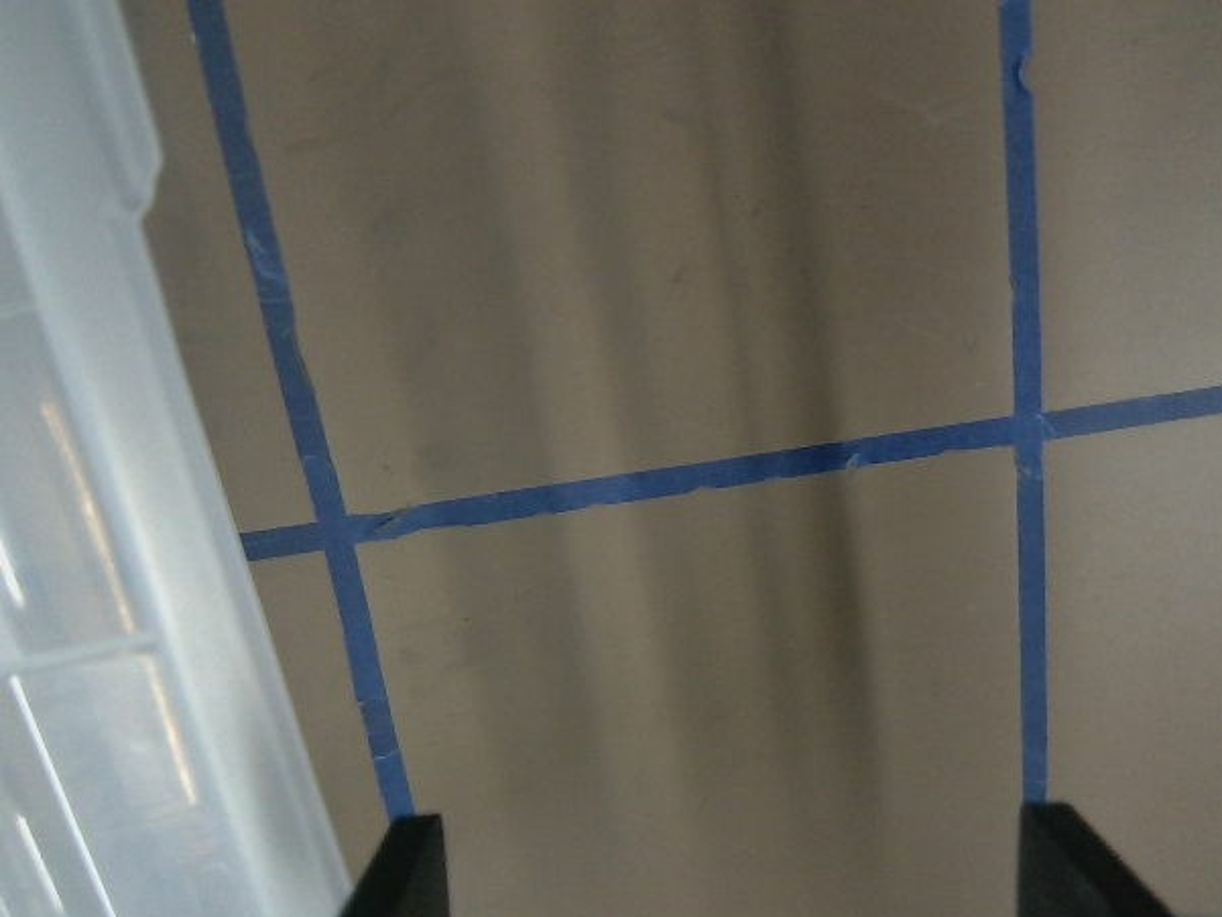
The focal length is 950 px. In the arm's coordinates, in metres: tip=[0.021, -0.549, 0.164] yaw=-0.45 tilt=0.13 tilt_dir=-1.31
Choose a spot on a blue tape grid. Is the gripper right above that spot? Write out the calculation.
Blue tape grid: pixel (671, 476)
Going straight down, the gripper lands at: (647, 554)
Offset right in the picture ≈ 0.009 m
Offset up in the picture ≈ 0.028 m
Picture right, in the arm's axes = (cos(yaw), sin(yaw)) = (cos(-0.45), sin(-0.45)) = (0.900, -0.435)
Picture up, in the arm's axes = (-sin(yaw), cos(yaw)) = (0.435, 0.900)
Move = offset right × picture right + offset up × picture up = 0.009 × (0.900, -0.435) + 0.028 × (0.435, 0.900) = (0.020, 0.021) m
New position = tip + move = (0.021, -0.549) + (0.020, 0.021) = (0.041, -0.528) m
Distance to move = √(0.020² + 0.021²) = 0.029 m
Lined up (within 0.02 m)? 0.029 ≥ 0.02, so no
